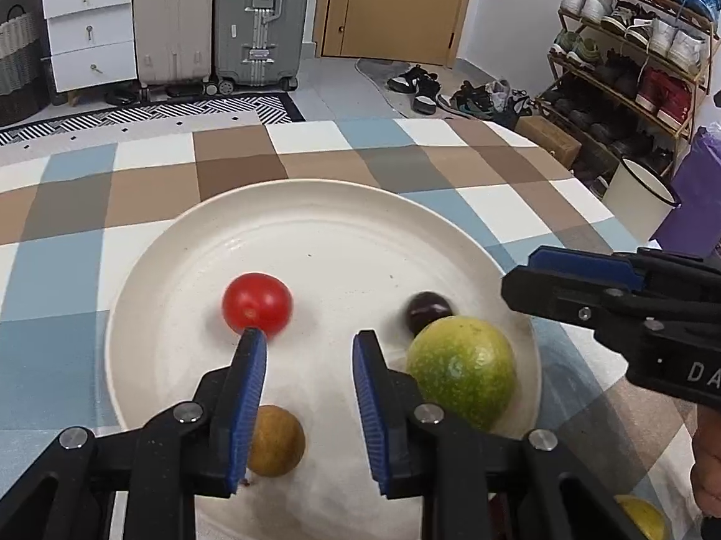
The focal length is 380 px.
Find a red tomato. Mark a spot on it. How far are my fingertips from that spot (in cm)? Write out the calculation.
Where the fingertips would meet: at (308, 341), depth ≈ 13.1 cm
Red tomato: at (255, 304), depth ≈ 15.0 cm
Ahead = object depth - fingertip depth = 15.0 - 13.1 = 1.9 cm
Right of the fingertips ≈ -2.1 cm
Down from the fingertips ≈ -1.0 cm
Total distance = √(ahead² + right² + down²) = √(1.9² + (-2.1)² + (-1.0)²) = 3.0 cm
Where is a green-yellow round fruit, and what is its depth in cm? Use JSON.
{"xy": [463, 372], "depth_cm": 12.3}
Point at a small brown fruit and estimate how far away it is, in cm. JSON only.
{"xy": [276, 440], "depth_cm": 12.1}
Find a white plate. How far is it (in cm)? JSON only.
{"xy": [320, 225], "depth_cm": 23.0}
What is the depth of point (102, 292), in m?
0.187
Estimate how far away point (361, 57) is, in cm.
211.5
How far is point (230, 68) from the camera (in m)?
1.415
